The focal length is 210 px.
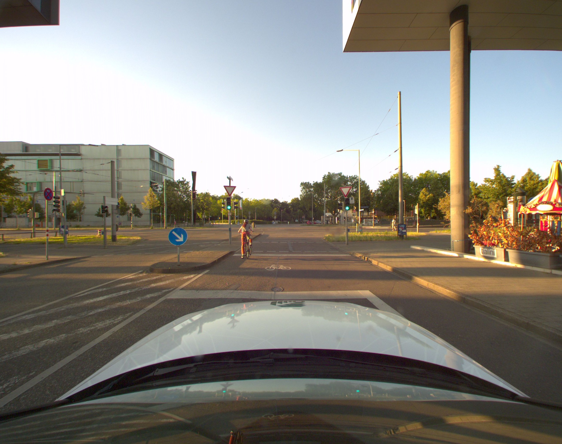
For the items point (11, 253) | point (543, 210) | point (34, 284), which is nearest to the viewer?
point (34, 284)

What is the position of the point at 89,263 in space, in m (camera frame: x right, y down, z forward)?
(-8.31, 1.78, 8.93)

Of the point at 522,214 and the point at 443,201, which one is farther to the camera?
the point at 443,201

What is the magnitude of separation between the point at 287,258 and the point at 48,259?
35.9 feet

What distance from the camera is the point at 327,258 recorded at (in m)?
9.04

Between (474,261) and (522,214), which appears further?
(522,214)

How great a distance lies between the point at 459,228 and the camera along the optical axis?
30.3 feet

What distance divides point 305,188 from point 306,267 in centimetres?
6050

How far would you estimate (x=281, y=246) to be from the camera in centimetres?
1357

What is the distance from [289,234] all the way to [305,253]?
44.2 ft

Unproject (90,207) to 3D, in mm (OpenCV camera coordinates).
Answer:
(-63316, -4371, 68413)

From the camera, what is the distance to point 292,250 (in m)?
11.7

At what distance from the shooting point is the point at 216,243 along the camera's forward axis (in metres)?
15.4

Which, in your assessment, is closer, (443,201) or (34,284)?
(34,284)

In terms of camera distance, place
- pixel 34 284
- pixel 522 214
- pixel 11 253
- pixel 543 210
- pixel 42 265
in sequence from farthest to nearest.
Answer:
pixel 11 253 > pixel 42 265 > pixel 522 214 > pixel 543 210 > pixel 34 284

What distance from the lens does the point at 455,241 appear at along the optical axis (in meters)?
9.35

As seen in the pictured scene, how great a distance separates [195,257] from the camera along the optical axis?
8.67 meters

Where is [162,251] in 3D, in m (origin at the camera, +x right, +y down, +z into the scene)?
(-7.00, 1.73, 11.98)

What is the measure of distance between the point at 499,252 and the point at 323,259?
5.69m

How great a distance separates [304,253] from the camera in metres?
10.7

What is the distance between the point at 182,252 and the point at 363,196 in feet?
176

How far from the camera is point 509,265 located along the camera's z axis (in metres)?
6.45

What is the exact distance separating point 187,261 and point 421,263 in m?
7.95
